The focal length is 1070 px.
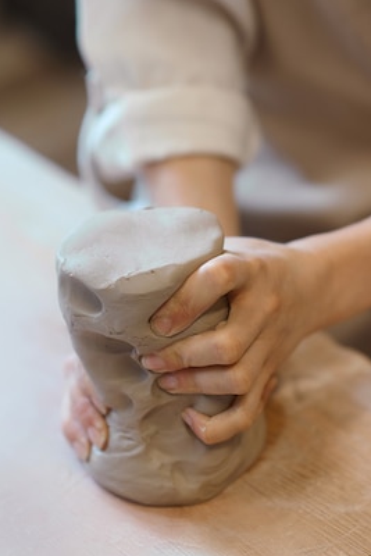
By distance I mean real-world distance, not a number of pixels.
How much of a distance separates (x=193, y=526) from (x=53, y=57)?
74.8 inches

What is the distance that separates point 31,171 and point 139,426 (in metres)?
0.48

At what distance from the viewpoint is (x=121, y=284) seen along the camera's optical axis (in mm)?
666

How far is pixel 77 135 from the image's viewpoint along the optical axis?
7.56 feet

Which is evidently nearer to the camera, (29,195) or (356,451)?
(356,451)

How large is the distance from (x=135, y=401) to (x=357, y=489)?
0.56 feet

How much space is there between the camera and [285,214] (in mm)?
1058

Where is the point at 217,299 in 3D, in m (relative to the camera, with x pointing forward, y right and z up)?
(0.69, 0.02, -0.01)

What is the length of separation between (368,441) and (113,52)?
1.41ft

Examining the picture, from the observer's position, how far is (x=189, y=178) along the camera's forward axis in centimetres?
94

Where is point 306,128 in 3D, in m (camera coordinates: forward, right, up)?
(1.06, 0.12, 0.15)

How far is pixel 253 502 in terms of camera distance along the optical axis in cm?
76

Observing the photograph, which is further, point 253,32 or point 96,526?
point 253,32

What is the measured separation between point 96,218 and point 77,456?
0.19 m

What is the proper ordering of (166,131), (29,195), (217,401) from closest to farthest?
(217,401), (166,131), (29,195)

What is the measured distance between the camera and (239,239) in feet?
2.53

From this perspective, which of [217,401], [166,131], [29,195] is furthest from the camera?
[29,195]

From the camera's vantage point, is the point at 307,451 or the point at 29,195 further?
the point at 29,195

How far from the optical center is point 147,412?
74 cm

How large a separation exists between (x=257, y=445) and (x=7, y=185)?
0.47 metres

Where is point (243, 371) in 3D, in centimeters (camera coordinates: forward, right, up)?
(71, 4, -6)

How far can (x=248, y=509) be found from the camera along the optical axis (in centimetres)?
75

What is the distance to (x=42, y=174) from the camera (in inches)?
45.2
